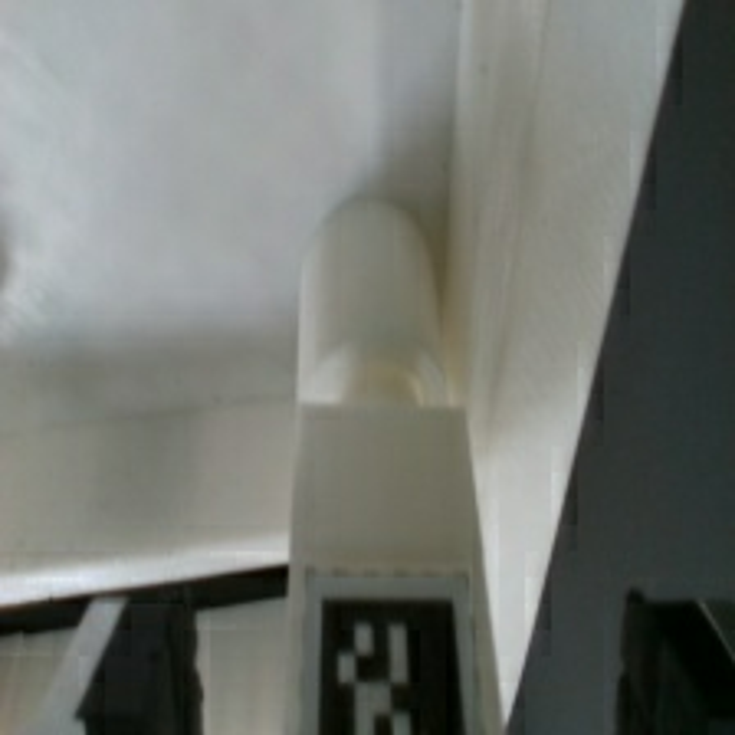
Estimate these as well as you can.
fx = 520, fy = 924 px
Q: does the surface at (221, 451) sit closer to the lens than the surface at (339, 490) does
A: Nope
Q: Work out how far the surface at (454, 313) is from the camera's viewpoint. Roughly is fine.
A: 4 inches
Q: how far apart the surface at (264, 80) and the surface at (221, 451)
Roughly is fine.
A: 2 inches
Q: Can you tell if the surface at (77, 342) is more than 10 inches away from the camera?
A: Nope
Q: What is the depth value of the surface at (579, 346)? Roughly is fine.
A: 4 inches
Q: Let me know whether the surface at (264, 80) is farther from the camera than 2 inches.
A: Yep
